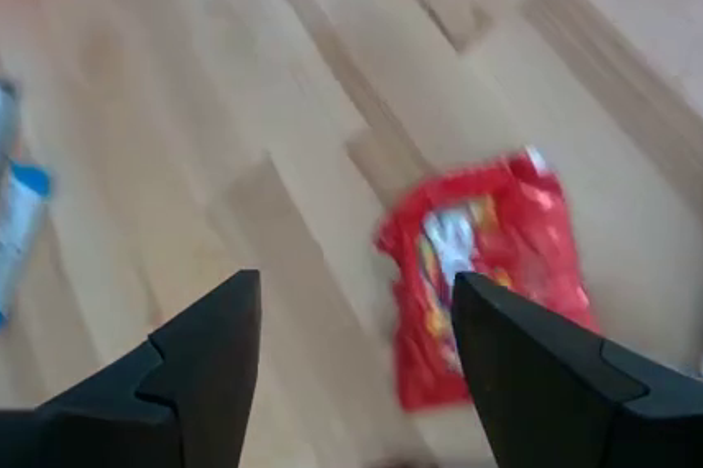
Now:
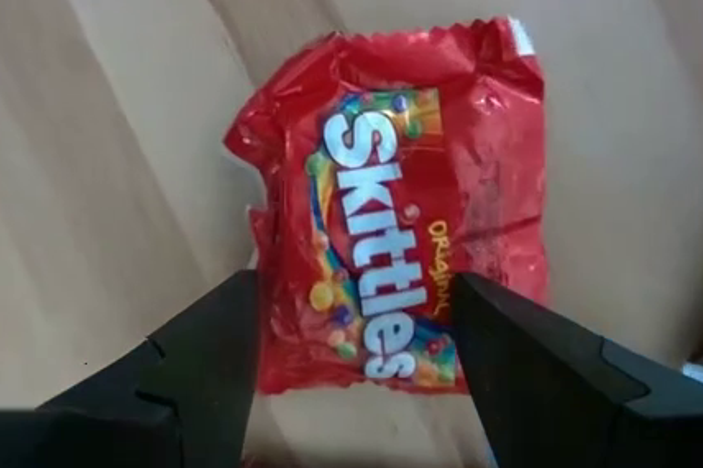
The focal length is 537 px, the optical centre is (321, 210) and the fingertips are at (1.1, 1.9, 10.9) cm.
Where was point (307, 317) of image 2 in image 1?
[429, 345]
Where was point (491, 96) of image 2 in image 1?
[524, 193]
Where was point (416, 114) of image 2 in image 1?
[480, 211]
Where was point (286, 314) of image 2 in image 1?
[416, 340]
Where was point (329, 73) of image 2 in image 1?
[426, 196]
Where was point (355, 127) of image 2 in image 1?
[445, 224]
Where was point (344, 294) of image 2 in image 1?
[450, 326]
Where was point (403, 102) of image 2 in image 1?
[471, 206]
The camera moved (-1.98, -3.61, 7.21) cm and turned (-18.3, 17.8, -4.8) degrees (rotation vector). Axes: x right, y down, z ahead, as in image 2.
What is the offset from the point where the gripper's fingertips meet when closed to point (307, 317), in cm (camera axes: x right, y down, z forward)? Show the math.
Match in image 1: (429, 345)
Lens distortion: small
Without the rotation = (429, 345) rotated by (18.3, -17.8, 4.8) degrees = (255, 170)
Shift in y = 170 − 317 = -147 px
Pixels from centre = 170 − 210 = -40 px
Depth = (focal length × move down − pixels from centre × move ahead) ÷ shift = (537 × (-3.61) − (-40) × 7.21) ÷ (-147) = (-1938.57 − (-288.4)) ÷ (-147) = -1650.17 ÷ (-147) = 11.2 cm
Right of the camera = (x − centre x) × depth ÷ focal length = (307 − 321) × 11.2 ÷ 537 = -0.3 cm
Down from the camera = (y − centre y) × depth ÷ focal length = (317 − 210) × 11.2 ÷ 537 = 2.2 cm
Offset = (right, down, depth) − fingertips = (-0.3, 2.2, 11.2) − (1.1, 1.9, 10.9) = (-1.4, 0.3, 0.3) cm
Is that point where the fingertips would close? yes
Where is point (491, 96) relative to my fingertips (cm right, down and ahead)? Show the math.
Match in image 1: (524, 193)
Lens distortion: small
Without the rotation = (524, 193) rotated by (18.3, -17.8, 4.8) degrees = (361, 30)
Shift in x = 361 − 491 = -130 px
Pixels from centre = 361 − 321 = 40 px
Depth = (focal length × move right − pixels from centre × move ahead) ÷ shift = (537 × (-1.98) − 40 × 7.21) ÷ (-130) = (-1063.26 − 288.4) ÷ (-130) = -1351.66 ÷ (-130) = 10.4 cm
Right of the camera = (x − centre x) × depth ÷ focal length = (491 − 321) × 10.4 ÷ 537 = 3.3 cm
Down from the camera = (y − centre y) × depth ÷ focal length = (96 − 210) × 10.4 ÷ 537 = -2.2 cm
Offset = (right, down, depth) − fingertips = (3.3, -2.2, 10.4) − (1.1, 1.9, 10.9) = (2.2, -4.1, -0.5) cm
Is that point where the fingertips would close? no
